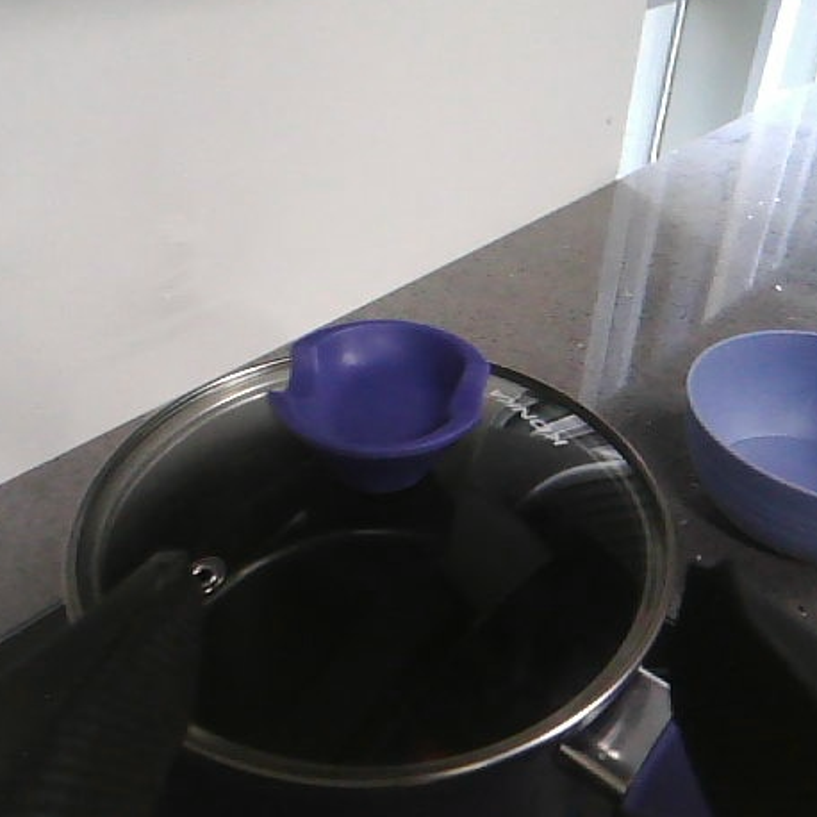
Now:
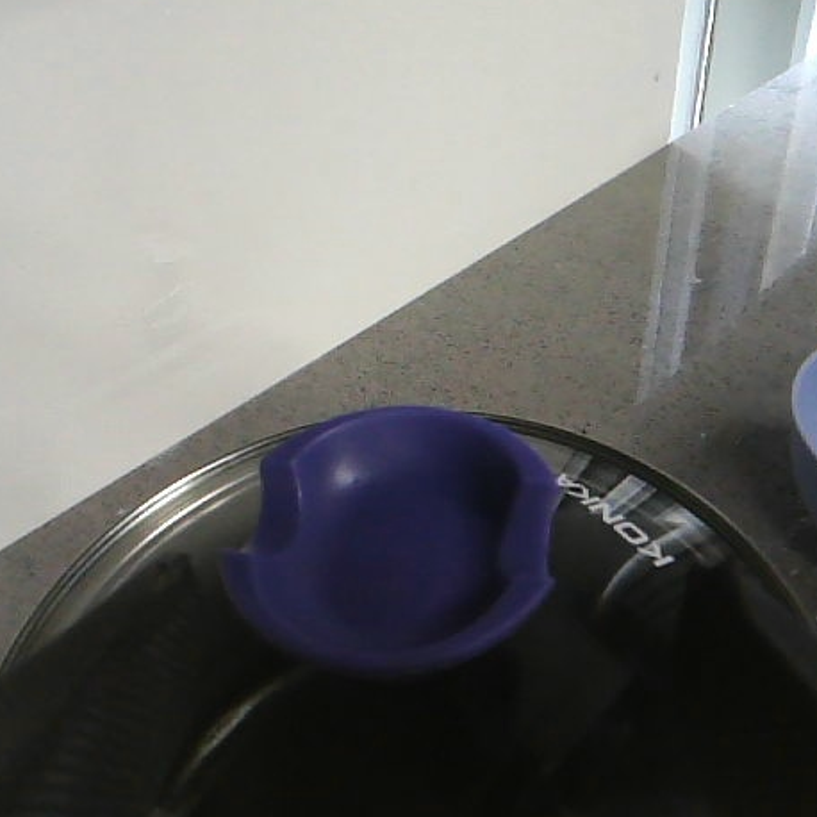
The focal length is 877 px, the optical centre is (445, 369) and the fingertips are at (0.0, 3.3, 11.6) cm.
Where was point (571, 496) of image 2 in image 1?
[515, 412]
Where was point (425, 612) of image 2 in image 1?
[401, 430]
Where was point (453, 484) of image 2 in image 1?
[421, 367]
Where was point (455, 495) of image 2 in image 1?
[422, 374]
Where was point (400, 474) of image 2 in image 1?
[386, 360]
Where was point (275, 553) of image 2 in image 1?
[303, 398]
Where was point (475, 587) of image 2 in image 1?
[430, 423]
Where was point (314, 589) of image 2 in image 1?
[329, 417]
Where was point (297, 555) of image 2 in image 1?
[316, 401]
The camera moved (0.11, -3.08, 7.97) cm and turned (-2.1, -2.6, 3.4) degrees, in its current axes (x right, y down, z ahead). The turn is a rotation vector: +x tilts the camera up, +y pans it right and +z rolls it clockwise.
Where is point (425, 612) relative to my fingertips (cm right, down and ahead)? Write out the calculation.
Match in image 1: (401, 430)
Lens distortion: small
Without the rotation = (401, 430) rotated by (2.1, 2.6, -3.4) degrees = (444, 399)
Disparity in y = 399 - 612 = -213 px
Pixels from centre = 399 - 369 = 30 px
Depth = (focal length * move down - pixels from centre * move ahead) / disparity = (877 * (-3.08) - 30 * 7.97) / (-213) = (-2701.16 - 239.1) / (-213) = -2940.26 / (-213) = 13.8 cm
Right of the camera = (x - centre x) * depth / focal length = (425 - 445) * 13.8 / 877 = -0.3 cm
Down from the camera = (y - centre y) * depth / focal length = (612 - 369) * 13.8 / 877 = 3.8 cm
From the fingertips = (right, down, depth) - fingertips = (-0.3, 3.8, 13.8) - (0.0, 3.3, 11.6) = (-0.3, 0.5, 2.2) cm
Between the fingers? no
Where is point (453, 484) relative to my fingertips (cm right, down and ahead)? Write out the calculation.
Match in image 1: (421, 367)
Lens distortion: small
Without the rotation = (421, 367) rotated by (2.1, 2.6, -3.4) degrees = (460, 335)
Disparity in y = 335 - 484 = -149 px
Pixels from centre = 335 - 369 = -34 px
Depth = (focal length * move down - pixels from centre * move ahead) / disparity = (877 * (-3.08) - (-34) * 7.97) / (-149) = (-2701.16 - (-270.98)) / (-149) = -2430.18 / (-149) = 16.3 cm
Right of the camera = (x - centre x) * depth / focal length = (453 - 445) * 16.3 / 877 = 0.1 cm
Down from the camera = (y - centre y) * depth / focal length = (484 - 369) * 16.3 / 877 = 2.1 cm
From the fingertips = (right, down, depth) - fingertips = (0.1, 2.1, 16.3) - (0.0, 3.3, 11.6) = (0.1, -1.2, 4.7) cm
Between the fingers? no
